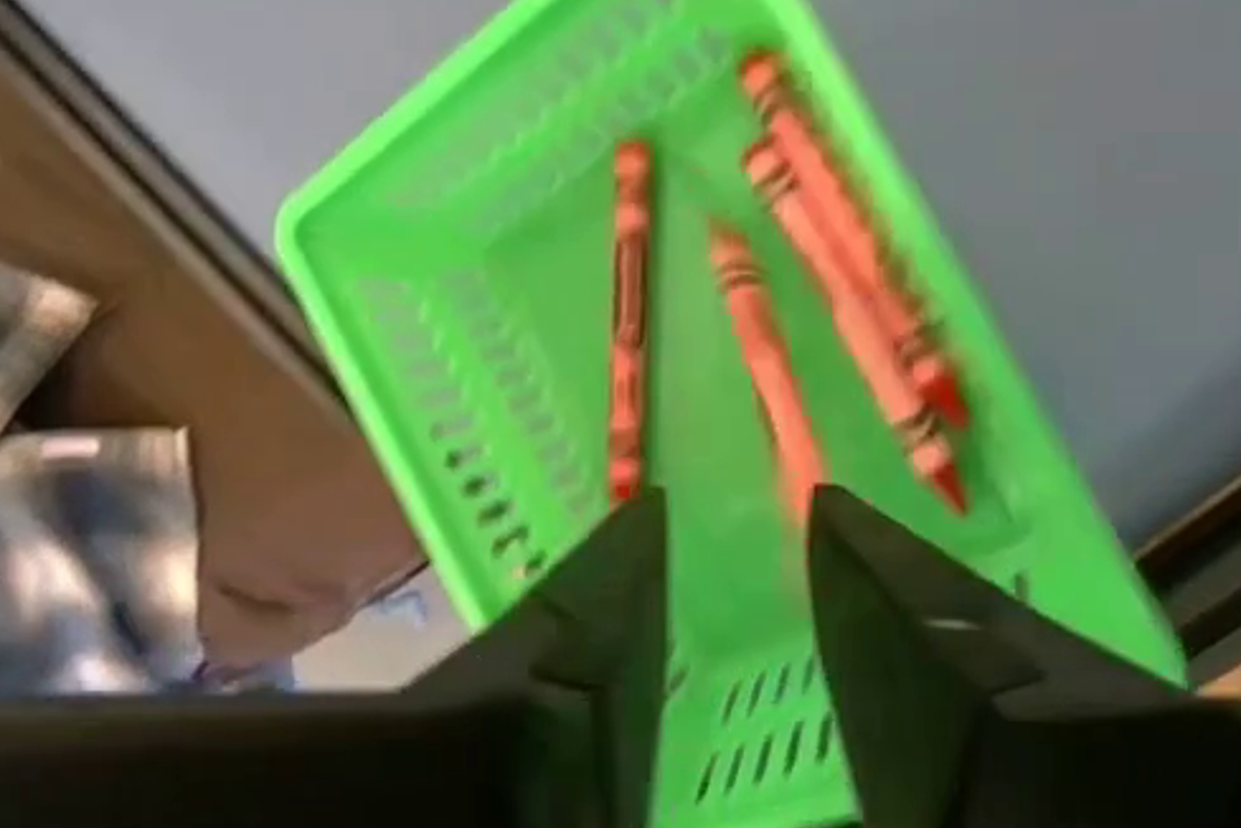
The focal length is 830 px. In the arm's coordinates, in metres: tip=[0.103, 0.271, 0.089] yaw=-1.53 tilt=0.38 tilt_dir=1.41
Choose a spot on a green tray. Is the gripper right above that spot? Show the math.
Green tray: at (468, 209)
Going straight down, the gripper lands at: (854, 367)
Gap right in the image ≈ -0.092 m
Gap up in the image ≈ 0.032 m
Image right, in the arm's axes = (cos(yaw), sin(yaw)) = (cos(-1.53), sin(-1.53)) = (0.041, -0.999)
Image up, in the arm's axes = (-sin(yaw), cos(yaw)) = (0.999, 0.041)
Move = gap right * image right + gap up * image up = -0.092 * (0.041, -0.999) + 0.032 * (0.999, 0.041) = (0.028, 0.093) m
New position = tip + move = (0.103, 0.271) + (0.028, 0.093) = (0.131, 0.364) m
Distance to move = sqrt(0.028^2 + 0.093^2) = 0.097 m
Lined up (within 0.02 m)? 0.097 >= 0.02, so no
